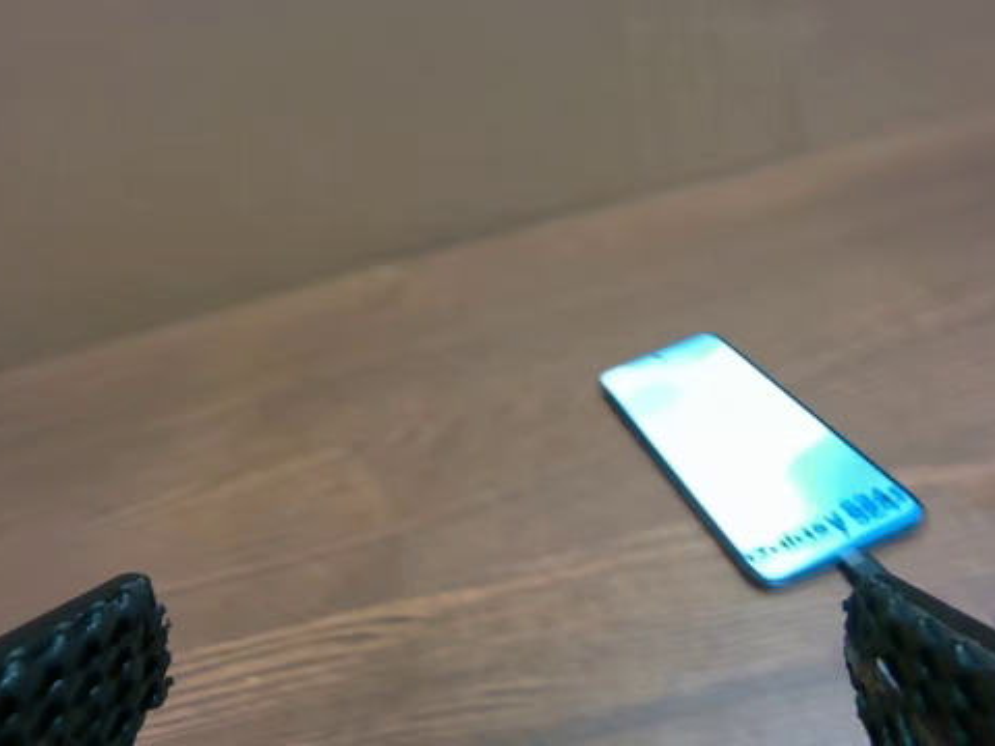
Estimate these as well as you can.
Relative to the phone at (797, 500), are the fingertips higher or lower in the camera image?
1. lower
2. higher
1
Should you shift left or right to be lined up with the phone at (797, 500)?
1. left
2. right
2
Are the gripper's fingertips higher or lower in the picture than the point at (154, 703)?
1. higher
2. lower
1
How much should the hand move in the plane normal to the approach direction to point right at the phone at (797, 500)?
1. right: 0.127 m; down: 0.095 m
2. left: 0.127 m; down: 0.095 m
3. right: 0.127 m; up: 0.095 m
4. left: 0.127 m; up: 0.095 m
1
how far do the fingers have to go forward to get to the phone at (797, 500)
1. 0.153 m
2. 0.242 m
1
